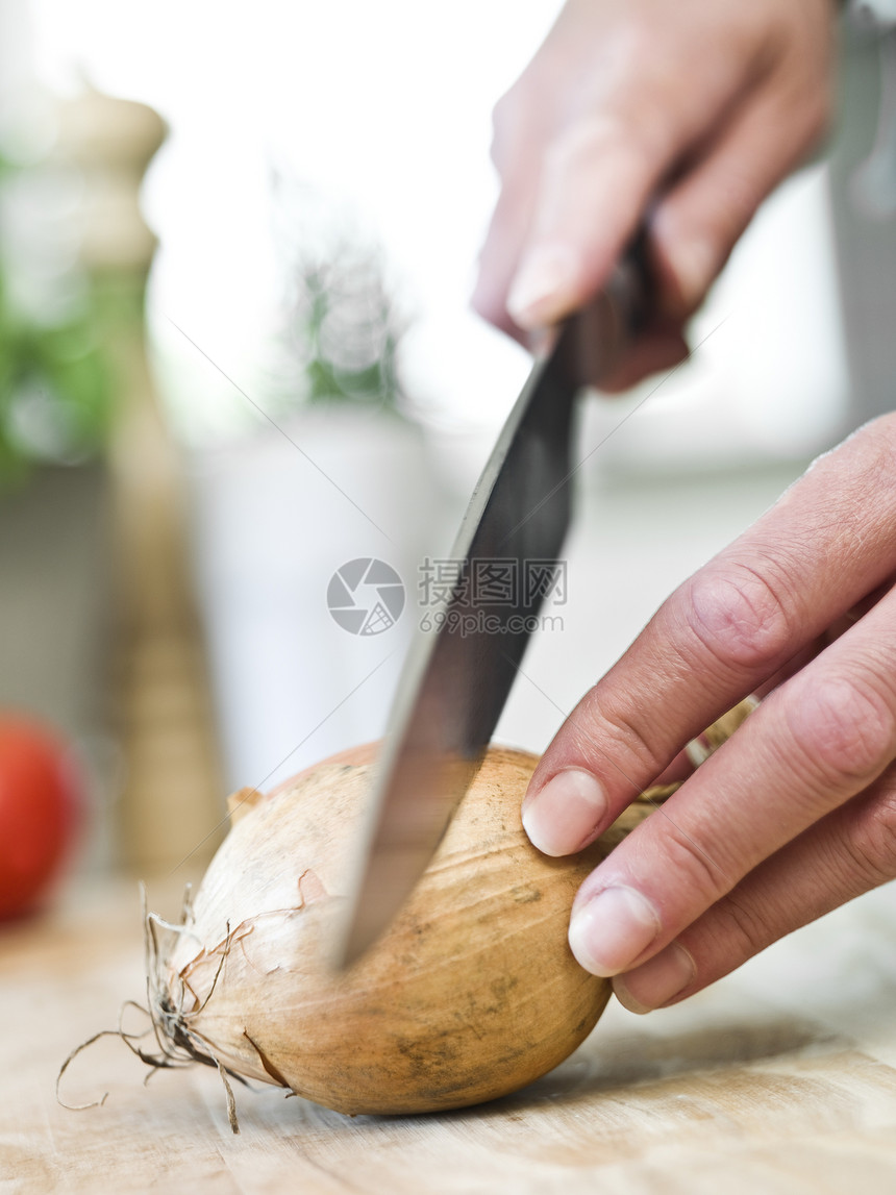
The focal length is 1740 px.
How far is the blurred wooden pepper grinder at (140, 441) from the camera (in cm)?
70.0
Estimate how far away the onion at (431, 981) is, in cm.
27.7
